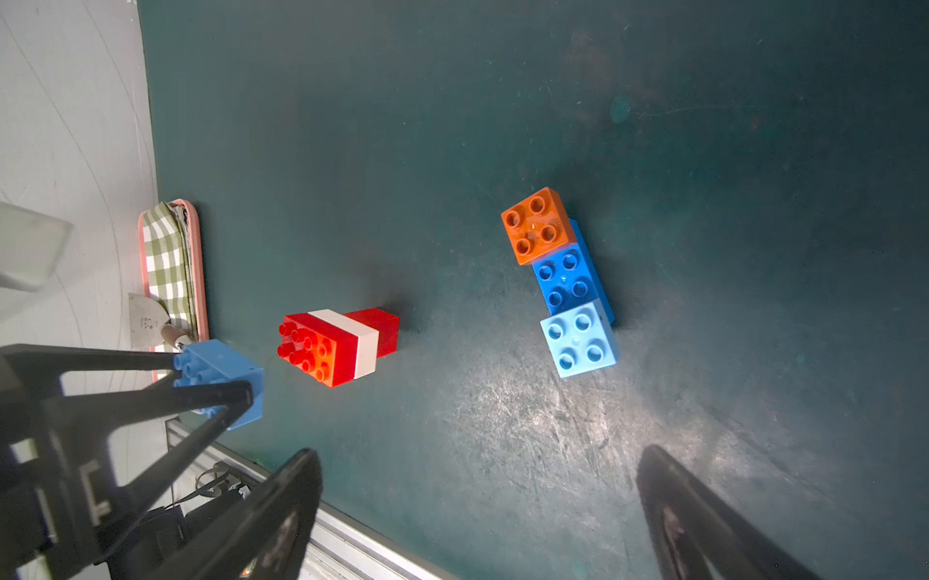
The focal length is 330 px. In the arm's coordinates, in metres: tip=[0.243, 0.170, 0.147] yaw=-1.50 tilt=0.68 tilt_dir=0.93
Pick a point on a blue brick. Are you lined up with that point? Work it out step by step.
Blue brick: at (578, 335)
Where the gripper would land if it went straight down: (563, 379)
Offset right in the picture ≈ 0.008 m
Offset up in the picture ≈ 0.024 m
Picture right, in the arm's axes = (cos(yaw), sin(yaw)) = (cos(-1.50), sin(-1.50)) = (0.071, -0.997)
Picture up, in the arm's axes = (-sin(yaw), cos(yaw)) = (0.997, 0.071)
Move = offset right × picture right + offset up × picture up = 0.008 × (0.071, -0.997) + 0.024 × (0.997, 0.071) = (0.024, -0.006) m
Goal = tip + move = (0.243, 0.170) + (0.024, -0.006) = (0.267, 0.164) m
Length of the move = √(0.024² + (-0.006)²) = 0.025 m
Lined up (within 0.02 m)? 0.025 ≥ 0.02, so no
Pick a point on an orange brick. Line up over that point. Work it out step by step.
Orange brick: at (537, 224)
Where the gripper would land if it went straight down: (563, 379)
Offset right in the picture ≈ -0.016 m
Offset up in the picture ≈ 0.081 m
Picture right, in the arm's axes = (cos(yaw), sin(yaw)) = (cos(-1.50), sin(-1.50)) = (0.071, -0.997)
Picture up, in the arm's axes = (-sin(yaw), cos(yaw)) = (0.997, 0.071)
Move = offset right × picture right + offset up × picture up = -0.016 × (0.071, -0.997) + 0.081 × (0.997, 0.071) = (0.080, 0.022) m
Goal = tip + move = (0.243, 0.170) + (0.080, 0.022) = (0.323, 0.192) m
Length of the move = √(0.080² + 0.022²) = 0.083 m
Lined up to begin with (within 0.02 m)? 0.083 ≥ 0.02, so no
